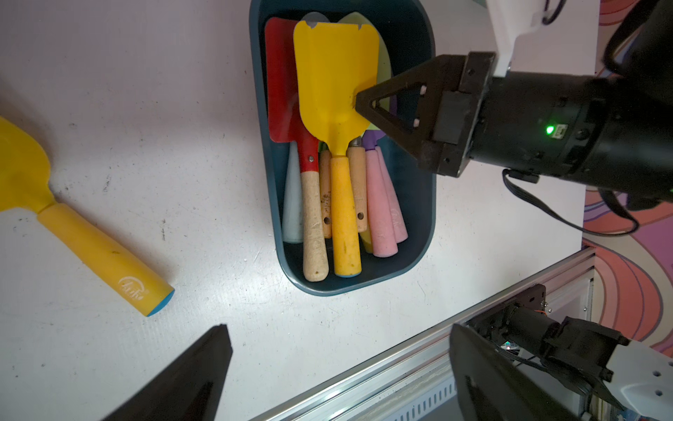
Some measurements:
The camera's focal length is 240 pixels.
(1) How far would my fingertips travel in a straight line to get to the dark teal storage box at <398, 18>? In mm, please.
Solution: 261
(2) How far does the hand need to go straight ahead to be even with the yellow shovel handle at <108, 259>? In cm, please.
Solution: 7.9
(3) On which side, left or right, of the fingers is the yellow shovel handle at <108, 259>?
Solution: left
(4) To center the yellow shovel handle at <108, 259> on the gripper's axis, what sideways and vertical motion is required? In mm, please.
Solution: 172 to the left; 25 down
